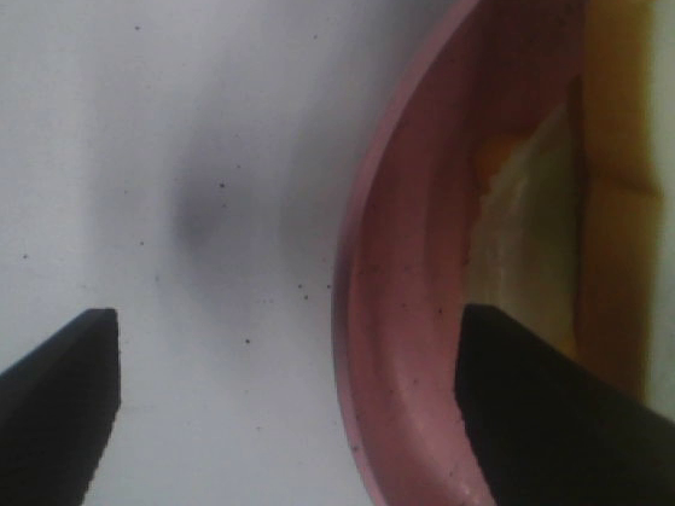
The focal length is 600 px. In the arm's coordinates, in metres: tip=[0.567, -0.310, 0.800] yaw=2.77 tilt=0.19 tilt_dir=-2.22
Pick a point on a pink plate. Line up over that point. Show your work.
Pink plate: pixel (499, 62)
Going straight down, the gripper lands at: (277, 280)
Offset right in the image ≈ 0.053 m
Offset up in the image ≈ 0.058 m
Image right, in the arm's axes = (cos(yaw), sin(yaw)) = (cos(2.77), sin(2.77)) = (-0.932, 0.363)
Image up, in the arm's axes = (-sin(yaw), cos(yaw)) = (-0.363, -0.932)
Move = offset right * image right + offset up * image up = 0.053 * (-0.932, 0.363) + 0.058 * (-0.363, -0.932) = (-0.070, -0.035) m
New position = tip + move = (0.567, -0.310) + (-0.070, -0.035) = (0.497, -0.345) m
Distance to move = sqrt((-0.070)^2 + (-0.035)^2) = 0.078 m
Lined up already (within 0.02 m)? 0.078 >= 0.02, so no
